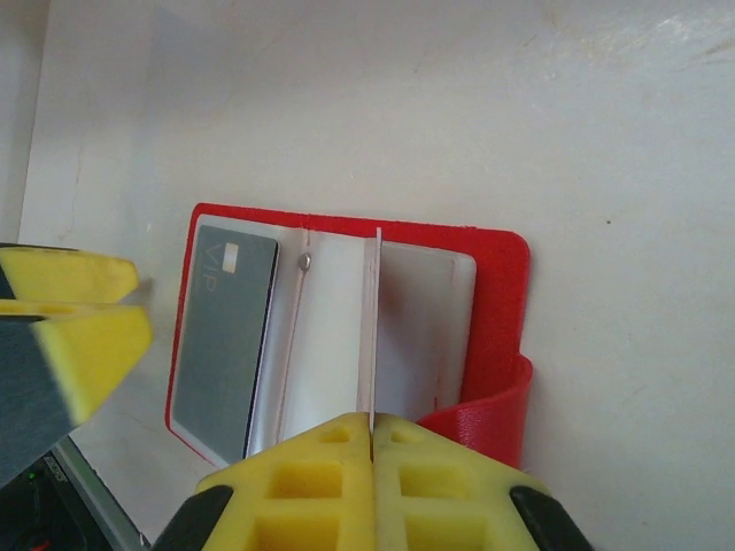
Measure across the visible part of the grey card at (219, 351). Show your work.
Physical size ~ 8.5 cm
Opposite edges: (204, 445), (239, 232)
Size in pixels = sqrt((239 - 204)**2 + (445 - 232)**2) = 216 px
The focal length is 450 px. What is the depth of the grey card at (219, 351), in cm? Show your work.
Depth = focal length * physical size / size in pixels = 450 * 8.5 / 216 = 17.7 cm
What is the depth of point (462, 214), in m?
0.124
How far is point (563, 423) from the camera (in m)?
0.101
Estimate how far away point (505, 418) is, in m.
0.100
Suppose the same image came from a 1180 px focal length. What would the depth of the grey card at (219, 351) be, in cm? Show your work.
Depth = focal length * physical size / size in pixels = 1180 * 8.5 / 216 = 46.4 cm
